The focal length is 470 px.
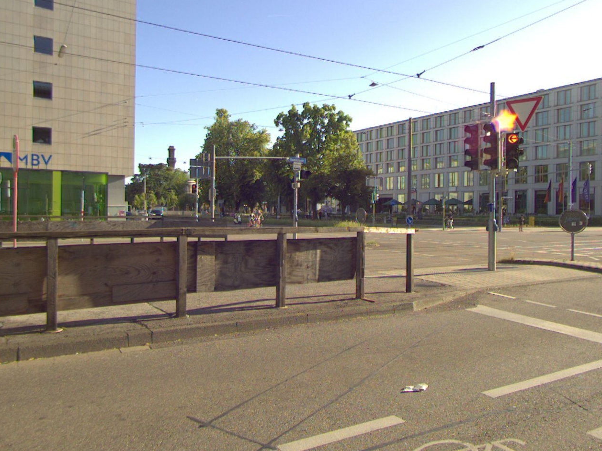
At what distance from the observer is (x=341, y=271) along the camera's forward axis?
7.16 metres

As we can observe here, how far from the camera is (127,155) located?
3810 cm

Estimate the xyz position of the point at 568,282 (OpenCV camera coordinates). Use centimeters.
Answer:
(533, 110, 976)

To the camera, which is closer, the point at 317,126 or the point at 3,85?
the point at 3,85

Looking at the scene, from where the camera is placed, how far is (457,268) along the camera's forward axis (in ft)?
37.1

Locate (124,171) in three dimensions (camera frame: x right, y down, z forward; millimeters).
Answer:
(-14581, -4299, 38024)

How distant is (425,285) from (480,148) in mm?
4368

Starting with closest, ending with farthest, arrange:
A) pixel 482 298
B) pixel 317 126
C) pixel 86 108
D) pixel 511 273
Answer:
pixel 482 298 → pixel 511 273 → pixel 86 108 → pixel 317 126

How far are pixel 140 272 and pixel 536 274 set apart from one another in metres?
8.82

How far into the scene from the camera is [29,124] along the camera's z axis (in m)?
34.1

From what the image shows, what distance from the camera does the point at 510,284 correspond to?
9374 mm

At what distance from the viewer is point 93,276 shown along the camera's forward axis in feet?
17.1

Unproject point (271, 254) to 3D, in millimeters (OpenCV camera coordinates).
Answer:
(-411, 377, 6493)

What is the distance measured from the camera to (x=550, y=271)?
11.3 metres

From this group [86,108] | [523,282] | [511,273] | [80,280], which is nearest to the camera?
[80,280]

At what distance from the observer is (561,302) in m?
7.92

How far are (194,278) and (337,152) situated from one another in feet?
178

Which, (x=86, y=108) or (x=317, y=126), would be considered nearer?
(x=86, y=108)

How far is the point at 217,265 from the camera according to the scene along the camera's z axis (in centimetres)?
604

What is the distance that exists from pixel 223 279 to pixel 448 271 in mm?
6243

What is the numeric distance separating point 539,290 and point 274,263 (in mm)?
5457

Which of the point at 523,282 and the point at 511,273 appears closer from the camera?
the point at 523,282

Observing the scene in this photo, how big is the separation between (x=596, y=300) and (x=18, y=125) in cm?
3733
